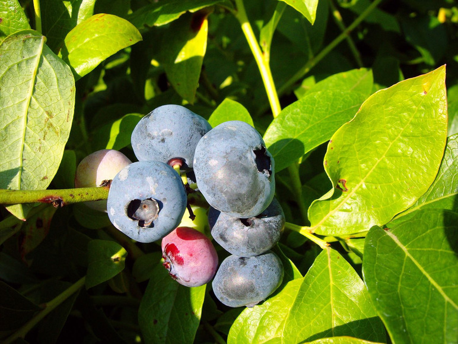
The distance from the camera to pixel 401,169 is 111 mm.
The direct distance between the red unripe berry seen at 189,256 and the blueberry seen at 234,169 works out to 22 mm.
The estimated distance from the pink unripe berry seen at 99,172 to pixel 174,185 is 22 mm.
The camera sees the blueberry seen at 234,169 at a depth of 98 mm.
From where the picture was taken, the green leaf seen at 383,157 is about 112 mm away.
